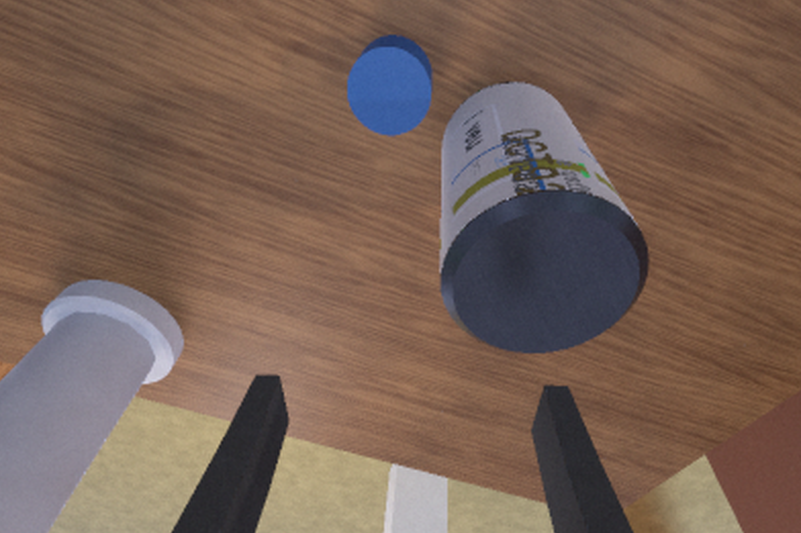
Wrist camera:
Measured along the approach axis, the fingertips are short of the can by 0.03 m.
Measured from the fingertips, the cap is 0.14 m away.
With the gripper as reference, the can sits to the right.
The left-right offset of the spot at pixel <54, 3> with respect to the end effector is 0.17 m left.
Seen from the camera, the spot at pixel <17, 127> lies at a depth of 0.25 m.
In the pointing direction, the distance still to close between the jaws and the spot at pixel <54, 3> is 0.16 m.
